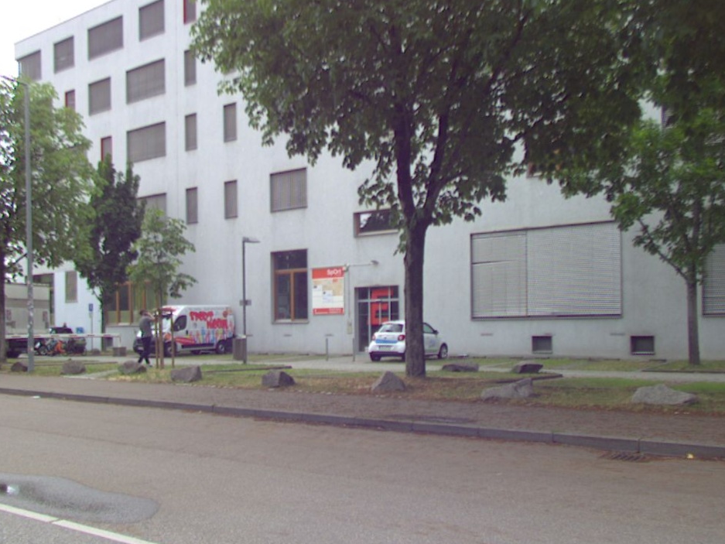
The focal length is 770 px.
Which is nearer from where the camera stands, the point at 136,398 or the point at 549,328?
the point at 136,398

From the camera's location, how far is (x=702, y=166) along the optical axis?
2215cm

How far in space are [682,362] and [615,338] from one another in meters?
3.10

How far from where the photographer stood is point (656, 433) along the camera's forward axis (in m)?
9.55

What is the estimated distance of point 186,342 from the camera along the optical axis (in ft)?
118

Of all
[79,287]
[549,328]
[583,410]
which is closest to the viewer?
[583,410]

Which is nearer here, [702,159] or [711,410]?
[711,410]

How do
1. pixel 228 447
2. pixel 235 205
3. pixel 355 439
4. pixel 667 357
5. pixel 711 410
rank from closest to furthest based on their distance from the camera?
pixel 228 447 < pixel 355 439 < pixel 711 410 < pixel 667 357 < pixel 235 205

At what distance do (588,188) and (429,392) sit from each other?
1356 cm

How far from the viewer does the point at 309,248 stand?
3676 centimetres

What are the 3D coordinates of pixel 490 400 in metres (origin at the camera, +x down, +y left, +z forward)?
(2.10, -2.12, 13.15)

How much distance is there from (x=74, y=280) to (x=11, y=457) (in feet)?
133

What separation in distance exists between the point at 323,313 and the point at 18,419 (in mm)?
24116

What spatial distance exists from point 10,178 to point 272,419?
54.7 feet

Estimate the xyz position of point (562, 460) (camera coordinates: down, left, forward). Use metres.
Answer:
(2.00, -2.14, 8.57)

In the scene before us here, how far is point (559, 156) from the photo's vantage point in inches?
609

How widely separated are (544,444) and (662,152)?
57.9ft

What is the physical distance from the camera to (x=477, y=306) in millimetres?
32082

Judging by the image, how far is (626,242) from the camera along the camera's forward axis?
2903 cm

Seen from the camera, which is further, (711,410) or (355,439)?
(711,410)

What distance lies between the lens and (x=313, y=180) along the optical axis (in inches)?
1451

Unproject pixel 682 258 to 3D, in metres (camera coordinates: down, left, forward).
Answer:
(-0.36, -9.57, 24.83)

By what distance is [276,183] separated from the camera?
38143 millimetres
